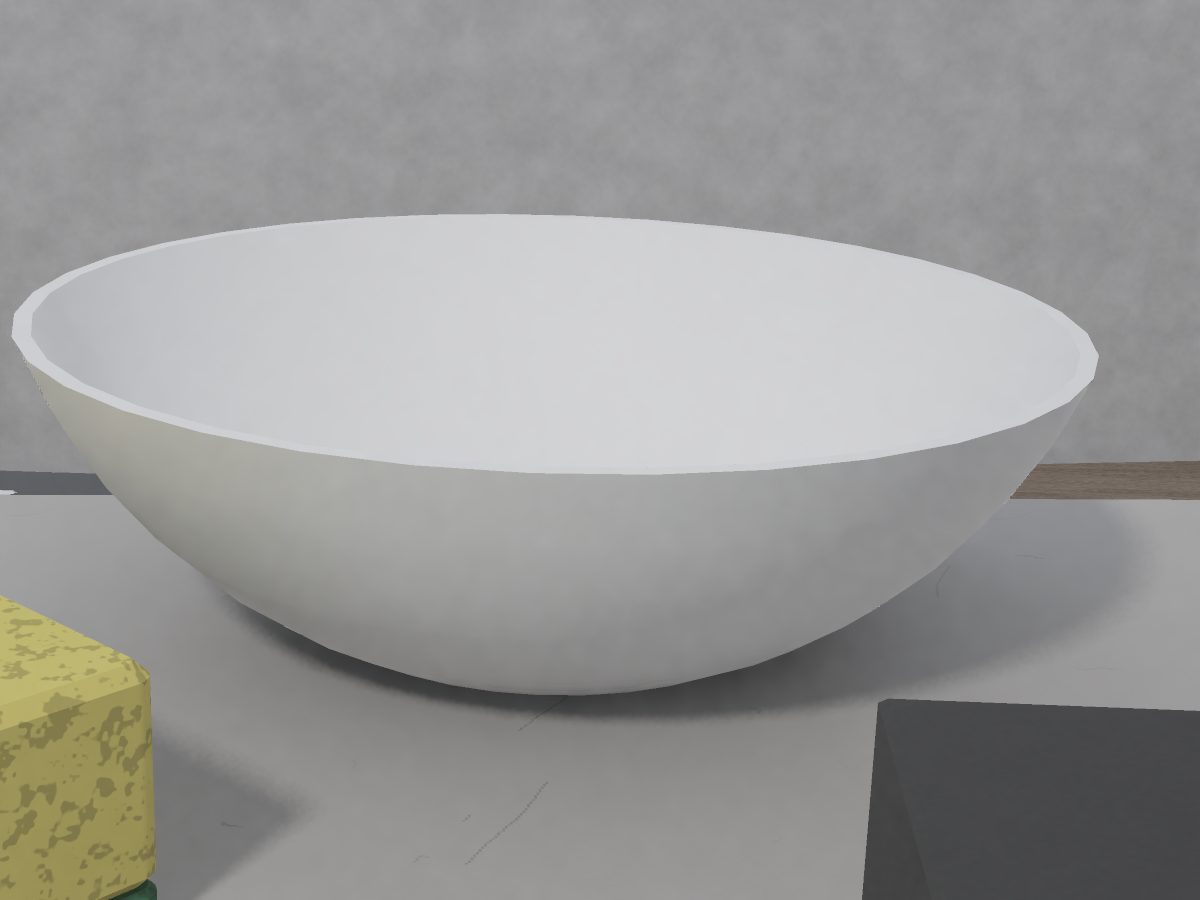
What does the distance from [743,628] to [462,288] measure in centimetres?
15.6

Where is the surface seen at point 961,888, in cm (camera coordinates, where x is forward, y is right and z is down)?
(15.3, 2.7, 3.3)

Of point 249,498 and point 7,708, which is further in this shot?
point 249,498

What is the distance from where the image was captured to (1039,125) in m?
2.815

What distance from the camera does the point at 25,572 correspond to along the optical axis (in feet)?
1.241

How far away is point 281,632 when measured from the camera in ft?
1.165

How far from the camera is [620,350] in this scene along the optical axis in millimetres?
436

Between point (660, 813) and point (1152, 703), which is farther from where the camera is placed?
point (1152, 703)

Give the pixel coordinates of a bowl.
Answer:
(554, 390)

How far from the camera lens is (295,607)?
0.308m

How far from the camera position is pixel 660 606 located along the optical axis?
0.292 metres

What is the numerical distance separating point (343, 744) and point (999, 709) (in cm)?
15.1

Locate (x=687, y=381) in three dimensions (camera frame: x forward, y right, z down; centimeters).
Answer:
(43.1, 1.8, -1.4)

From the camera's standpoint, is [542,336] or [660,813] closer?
[660,813]

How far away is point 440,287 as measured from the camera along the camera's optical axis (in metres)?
0.437

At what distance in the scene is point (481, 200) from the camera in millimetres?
2710

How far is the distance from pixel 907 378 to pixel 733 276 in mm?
51
